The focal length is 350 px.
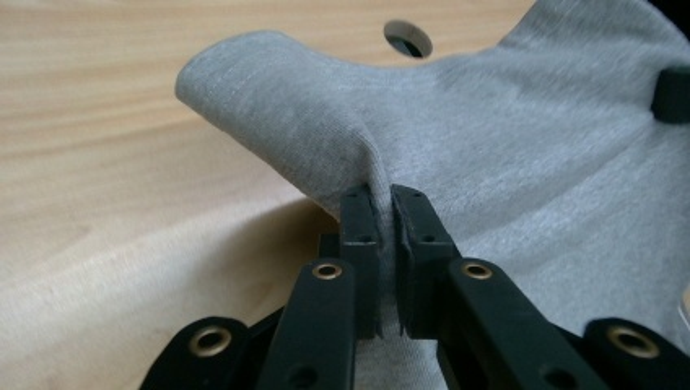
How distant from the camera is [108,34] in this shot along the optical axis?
22.3 centimetres

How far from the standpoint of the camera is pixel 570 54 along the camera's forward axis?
173 mm

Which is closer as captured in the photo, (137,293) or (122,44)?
(137,293)

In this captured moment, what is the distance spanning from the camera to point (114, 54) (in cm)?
21.8

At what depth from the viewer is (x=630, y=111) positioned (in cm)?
16.7

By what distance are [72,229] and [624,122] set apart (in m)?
0.266

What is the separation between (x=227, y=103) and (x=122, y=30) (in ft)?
0.567

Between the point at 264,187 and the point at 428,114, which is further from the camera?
the point at 264,187

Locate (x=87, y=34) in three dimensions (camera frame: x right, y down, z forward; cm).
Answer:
(-16.0, -10.0, 21.8)

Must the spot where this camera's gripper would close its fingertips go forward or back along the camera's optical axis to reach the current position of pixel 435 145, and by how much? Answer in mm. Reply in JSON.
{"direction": "forward", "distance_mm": 21}

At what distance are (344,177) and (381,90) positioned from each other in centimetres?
5.7

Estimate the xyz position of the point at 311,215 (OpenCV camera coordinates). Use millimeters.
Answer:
(-19, 12, 211)

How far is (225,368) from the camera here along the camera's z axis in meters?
0.052

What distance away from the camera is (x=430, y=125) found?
14.2 centimetres

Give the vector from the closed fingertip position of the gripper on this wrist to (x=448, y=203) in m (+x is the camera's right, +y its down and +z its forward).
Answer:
(0.025, -0.003, 0.006)

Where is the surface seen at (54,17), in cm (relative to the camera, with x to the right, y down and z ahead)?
(-17.9, -11.0, 21.7)

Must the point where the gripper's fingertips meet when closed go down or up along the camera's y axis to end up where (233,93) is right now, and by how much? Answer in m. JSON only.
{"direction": "up", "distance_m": 0.040}

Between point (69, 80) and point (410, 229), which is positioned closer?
point (410, 229)

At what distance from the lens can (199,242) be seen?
0.183 m

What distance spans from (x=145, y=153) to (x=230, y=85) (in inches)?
4.36

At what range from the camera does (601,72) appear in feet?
0.541

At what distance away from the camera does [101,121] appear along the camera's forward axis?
0.643 feet

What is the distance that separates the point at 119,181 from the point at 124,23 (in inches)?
4.70

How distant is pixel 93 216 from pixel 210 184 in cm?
5.8

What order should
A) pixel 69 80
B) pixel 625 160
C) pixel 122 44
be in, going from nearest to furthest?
pixel 625 160
pixel 69 80
pixel 122 44

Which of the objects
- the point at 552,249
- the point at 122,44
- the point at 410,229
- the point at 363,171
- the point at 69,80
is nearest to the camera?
the point at 410,229

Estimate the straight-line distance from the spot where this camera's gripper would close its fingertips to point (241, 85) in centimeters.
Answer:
6.0
